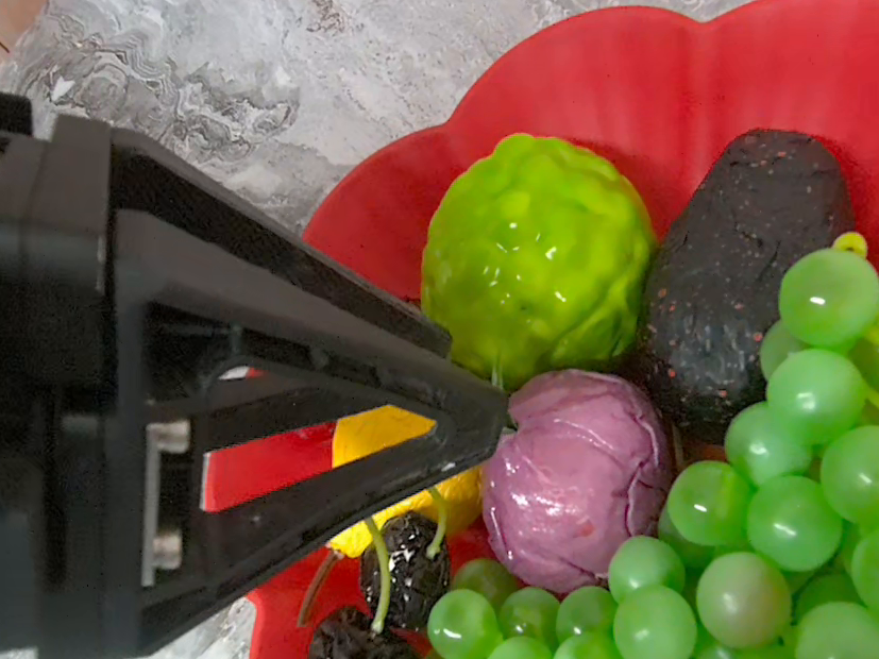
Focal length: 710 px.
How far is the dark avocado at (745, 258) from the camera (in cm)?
18.7
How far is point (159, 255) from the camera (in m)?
0.096
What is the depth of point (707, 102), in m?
0.228
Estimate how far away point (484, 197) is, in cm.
19.3
